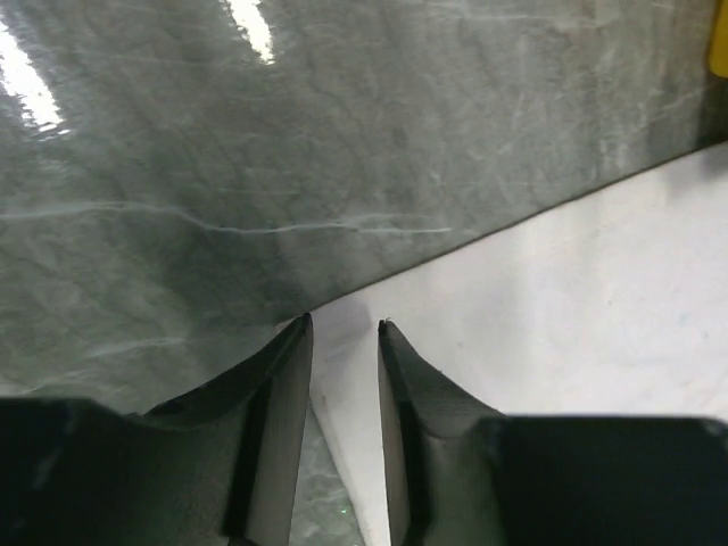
Of the point at (358, 364) and the point at (94, 229), the one sitting further away is the point at (358, 364).
Relative to the camera, the point at (337, 454) sits at a depth of 193 millimetres.
From where the picture was taken, the point at (458, 259) is about 171 millimetres away.
The straight-line distance between the point at (337, 454) and the point at (549, 395) is 121 millimetres.
In camera coordinates, the point at (549, 395) has a depth of 237 millimetres.
The direct distance between the point at (94, 229) and the point at (458, 259) works out to 121 millimetres.
In camera coordinates, the point at (675, 61) has a depth of 169 millimetres.
